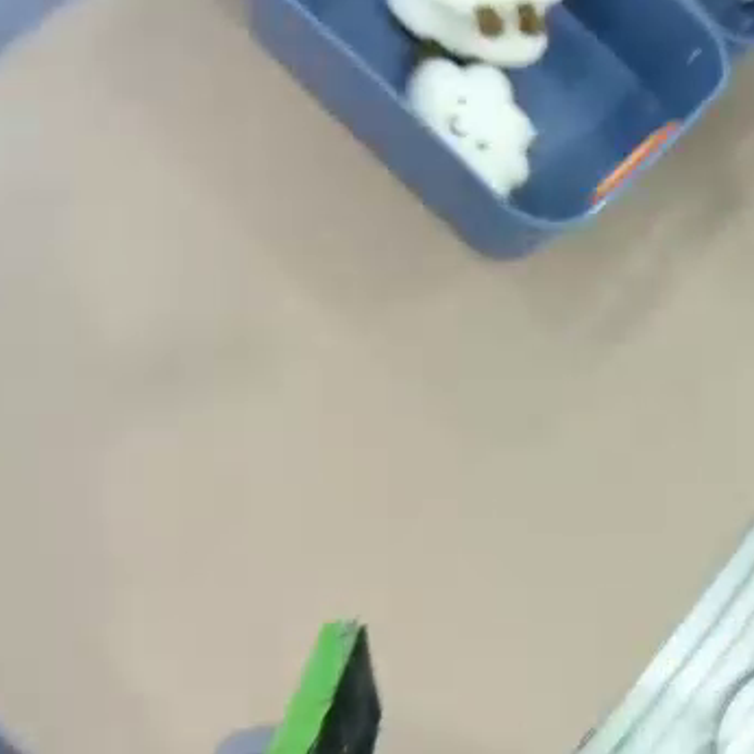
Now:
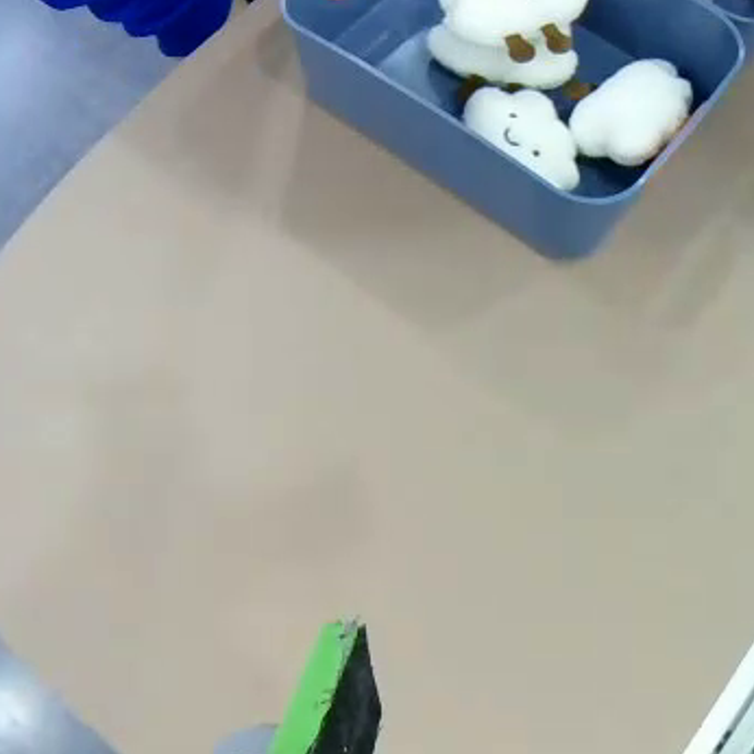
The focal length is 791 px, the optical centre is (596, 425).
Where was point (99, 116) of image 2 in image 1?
out of view
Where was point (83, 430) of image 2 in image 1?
out of view
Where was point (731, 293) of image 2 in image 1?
[661, 316]
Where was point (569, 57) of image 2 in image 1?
[539, 41]
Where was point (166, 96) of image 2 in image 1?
[97, 7]
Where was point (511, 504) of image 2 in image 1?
[407, 513]
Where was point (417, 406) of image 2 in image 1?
[321, 398]
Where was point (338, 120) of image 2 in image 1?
[278, 64]
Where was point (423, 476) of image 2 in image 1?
[320, 474]
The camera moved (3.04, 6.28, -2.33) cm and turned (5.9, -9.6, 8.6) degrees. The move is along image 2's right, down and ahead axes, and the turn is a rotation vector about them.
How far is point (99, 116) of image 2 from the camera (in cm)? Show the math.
In image 1: out of view, so can't triangulate
Depth by eye ≈ 136.8 cm
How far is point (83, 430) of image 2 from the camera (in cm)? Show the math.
In image 1: out of view, so can't triangulate
Depth by eye ≈ 44.6 cm
